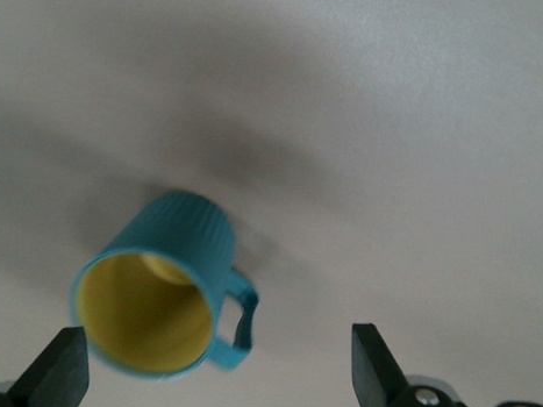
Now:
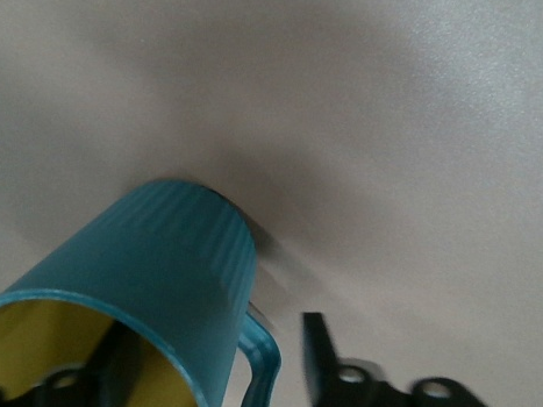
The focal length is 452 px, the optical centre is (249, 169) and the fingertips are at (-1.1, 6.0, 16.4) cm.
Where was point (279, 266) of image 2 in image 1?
[251, 240]
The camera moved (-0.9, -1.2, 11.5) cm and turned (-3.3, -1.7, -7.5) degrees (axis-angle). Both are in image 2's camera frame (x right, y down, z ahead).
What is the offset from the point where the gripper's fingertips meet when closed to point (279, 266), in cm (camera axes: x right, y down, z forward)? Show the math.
Match in image 1: (251, 240)
Lens distortion: small
Without the rotation = (251, 240) rotated by (3.3, 1.7, 7.5) degrees = (257, 214)
Parallax in y = 214 - 266 = -52 px
Pixels from centre = 214 - 169 = 45 px
Depth = (focal length * move down - pixels from centre * move ahead) / parallax = (452 * (-1.2) - 45 * 11.5) / (-52) = (-542.4 - 517.5) / (-52) = -1059.9 / (-52) = 20.4 cm
Right of the camera = (x - centre x) * depth / focal length = (279 - 249) * 20.4 / 452 = 1.4 cm
Down from the camera = (y - centre y) * depth / focal length = (266 - 169) * 20.4 / 452 = 4.4 cm
Offset = (right, down, depth) - fingertips = (1.4, 4.4, 20.4) - (-1.1, 6.0, 16.4) = (2.5, -1.6, 4.0) cm
Would closing now pinch that exact spot? no
